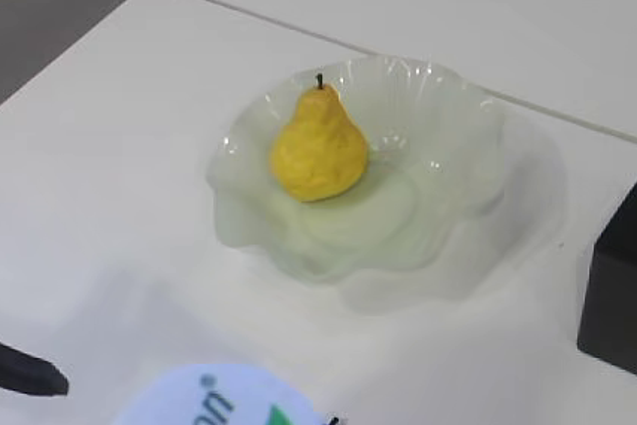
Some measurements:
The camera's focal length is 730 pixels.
How far does the plate at (x=431, y=127) lie from the point of view of this shot?
Roughly 582 millimetres
Before the grasp: does the plate at (x=431, y=127) fit within a 300 millimetres grip aperture?
Yes
Give me the depth of the pear at (x=318, y=152).
Roughly 554 millimetres
Can I get the width of the pear at (x=318, y=152)?
Roughly 71 millimetres
